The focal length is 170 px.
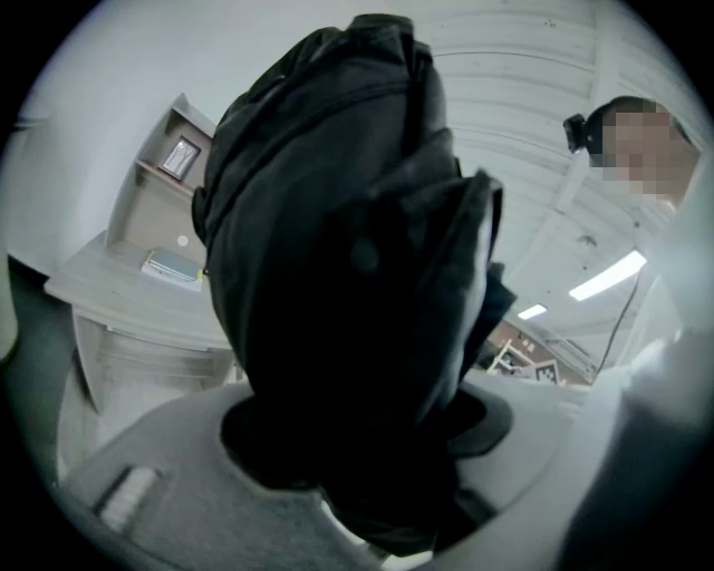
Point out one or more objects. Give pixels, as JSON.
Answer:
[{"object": "umbrella", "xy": [346, 279]}]

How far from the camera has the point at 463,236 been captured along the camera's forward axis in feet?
0.241

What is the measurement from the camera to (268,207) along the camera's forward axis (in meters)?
0.077

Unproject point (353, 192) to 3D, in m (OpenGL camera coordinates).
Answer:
(-0.004, 0.046, -0.078)

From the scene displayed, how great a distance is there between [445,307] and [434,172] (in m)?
0.074

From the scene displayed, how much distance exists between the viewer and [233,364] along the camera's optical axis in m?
0.596

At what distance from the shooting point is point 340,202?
7.8 cm

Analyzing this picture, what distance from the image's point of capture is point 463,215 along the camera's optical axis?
0.073 m

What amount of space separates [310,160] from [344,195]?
1.19 inches

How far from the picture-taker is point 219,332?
19.18 inches

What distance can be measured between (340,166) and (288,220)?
39 millimetres

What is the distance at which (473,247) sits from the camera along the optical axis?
0.073 m

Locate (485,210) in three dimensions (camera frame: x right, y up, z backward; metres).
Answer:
(0.065, 0.039, -0.072)

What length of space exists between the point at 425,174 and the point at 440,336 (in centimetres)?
8.5

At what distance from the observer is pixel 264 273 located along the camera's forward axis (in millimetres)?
76
